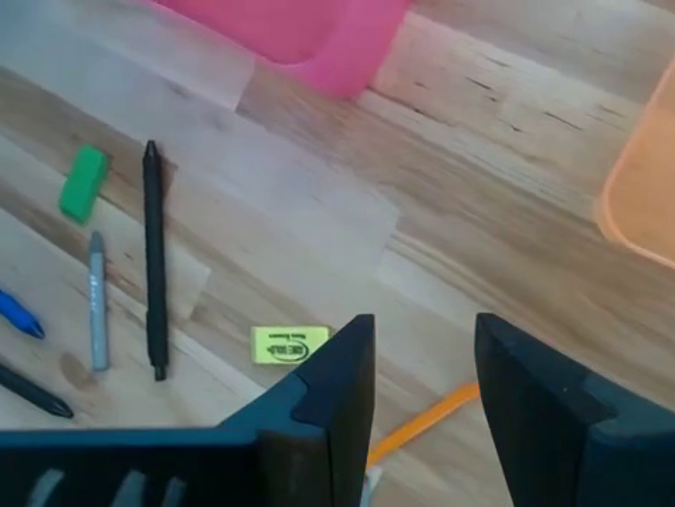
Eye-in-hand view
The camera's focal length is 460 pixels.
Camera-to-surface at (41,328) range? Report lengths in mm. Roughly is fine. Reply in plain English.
327 millimeters or so.

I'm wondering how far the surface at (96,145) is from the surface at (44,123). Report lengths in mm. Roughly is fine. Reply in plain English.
That's roughly 48 millimeters.

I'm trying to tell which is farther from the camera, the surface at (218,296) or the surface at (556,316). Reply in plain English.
That's the surface at (218,296).

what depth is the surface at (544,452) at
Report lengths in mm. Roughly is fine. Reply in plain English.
Maybe 68 millimeters.

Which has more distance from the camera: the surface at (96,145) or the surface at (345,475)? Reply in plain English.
The surface at (96,145) is more distant.

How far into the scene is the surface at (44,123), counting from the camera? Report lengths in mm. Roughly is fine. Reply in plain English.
The camera is 329 millimeters from the surface at (44,123).

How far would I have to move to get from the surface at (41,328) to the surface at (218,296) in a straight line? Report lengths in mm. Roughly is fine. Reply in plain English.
They're about 138 millimeters apart.

